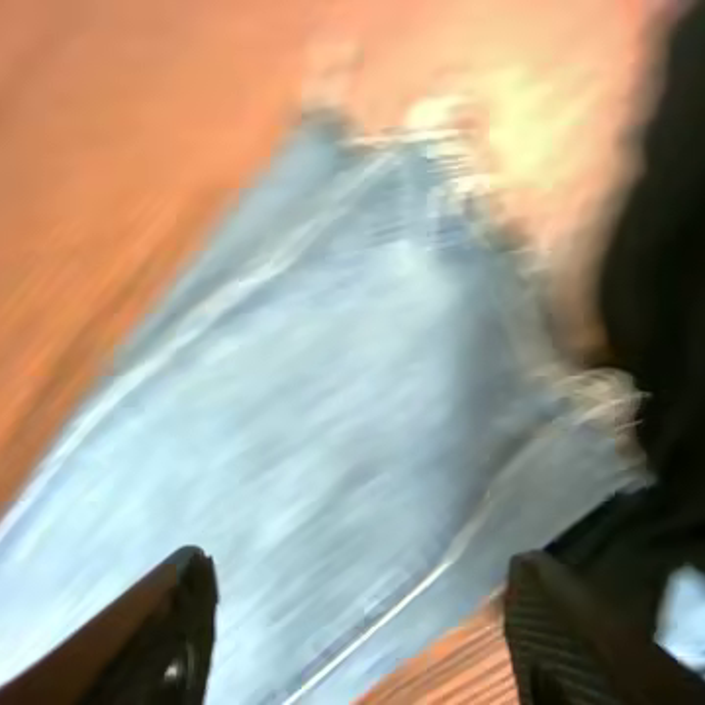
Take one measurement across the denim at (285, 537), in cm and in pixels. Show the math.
True size ≈ 16.8 cm
Edges: (97, 387), (422, 646)
Apparent size = sqrt((422 - 97)^2 + (646 - 387)^2) = 416 px
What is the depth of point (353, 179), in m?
0.210
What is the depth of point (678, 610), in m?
0.190
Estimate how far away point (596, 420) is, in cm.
19.4
